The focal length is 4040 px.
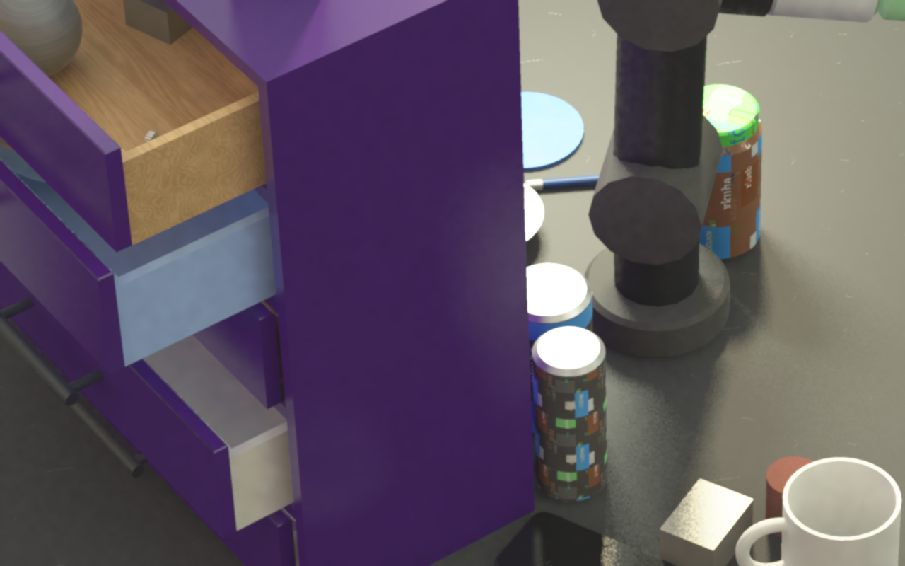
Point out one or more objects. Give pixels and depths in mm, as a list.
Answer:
- can (570, 414): 2927 mm

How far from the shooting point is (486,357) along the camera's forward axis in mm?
2857

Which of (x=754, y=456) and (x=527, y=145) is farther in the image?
(x=527, y=145)

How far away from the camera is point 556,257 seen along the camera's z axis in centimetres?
320.0

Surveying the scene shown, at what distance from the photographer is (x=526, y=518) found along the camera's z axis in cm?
298.0

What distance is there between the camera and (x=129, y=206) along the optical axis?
2.591 m

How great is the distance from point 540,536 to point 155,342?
410mm

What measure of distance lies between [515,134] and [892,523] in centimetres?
39.8

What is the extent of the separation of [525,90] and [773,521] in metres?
0.612

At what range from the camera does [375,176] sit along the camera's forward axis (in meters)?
2.685

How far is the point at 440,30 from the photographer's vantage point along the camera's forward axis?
8.680ft

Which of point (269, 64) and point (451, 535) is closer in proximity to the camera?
point (269, 64)

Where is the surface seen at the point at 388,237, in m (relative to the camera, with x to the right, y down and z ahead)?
(-0.043, -0.031, 2.726)

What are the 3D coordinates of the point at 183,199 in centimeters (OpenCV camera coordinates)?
(-17.4, -5.4, 261.6)

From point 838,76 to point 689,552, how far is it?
59.2 cm

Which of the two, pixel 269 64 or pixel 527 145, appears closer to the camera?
pixel 269 64

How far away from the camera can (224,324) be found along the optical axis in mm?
2775

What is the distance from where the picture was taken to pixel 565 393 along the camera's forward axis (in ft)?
9.561
